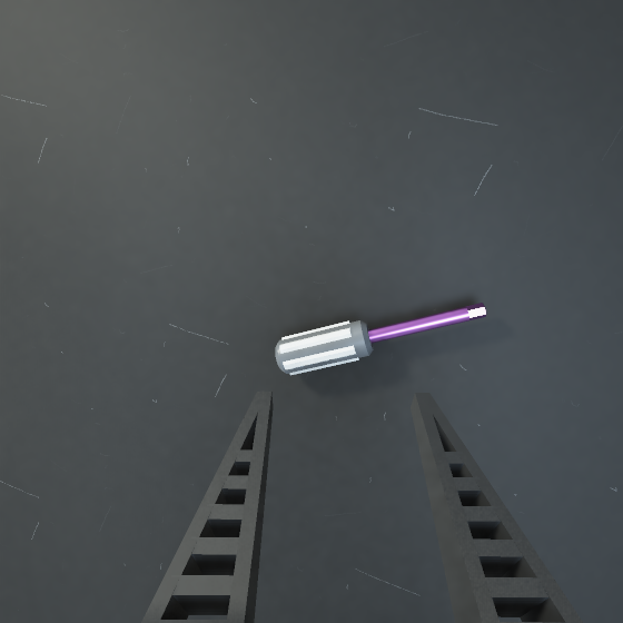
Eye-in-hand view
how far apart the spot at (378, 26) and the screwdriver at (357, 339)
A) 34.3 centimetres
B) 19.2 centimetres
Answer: B)
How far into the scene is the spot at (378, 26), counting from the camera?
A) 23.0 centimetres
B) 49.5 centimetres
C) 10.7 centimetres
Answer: A)
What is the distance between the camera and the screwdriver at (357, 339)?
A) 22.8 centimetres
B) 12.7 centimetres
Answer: A)
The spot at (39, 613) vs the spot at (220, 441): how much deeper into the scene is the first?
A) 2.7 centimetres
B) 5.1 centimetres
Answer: B)
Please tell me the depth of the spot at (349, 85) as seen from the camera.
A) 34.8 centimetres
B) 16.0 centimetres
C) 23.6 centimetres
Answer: C)
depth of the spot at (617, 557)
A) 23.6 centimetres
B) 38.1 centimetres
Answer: A)
